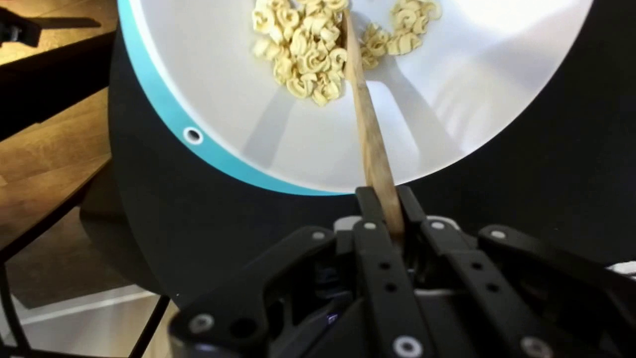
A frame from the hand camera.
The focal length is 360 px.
Could you estimate how far the surface at (56, 190) is from the camera?
Answer: It's about 149 cm away.
What distance separates the surface at (122, 271) from the surface at (608, 57)?
Answer: Roughly 112 cm.
Am I right that the surface at (608, 57) is closer to the camera than the surface at (485, 297), or not? Answer yes or no.
Answer: No
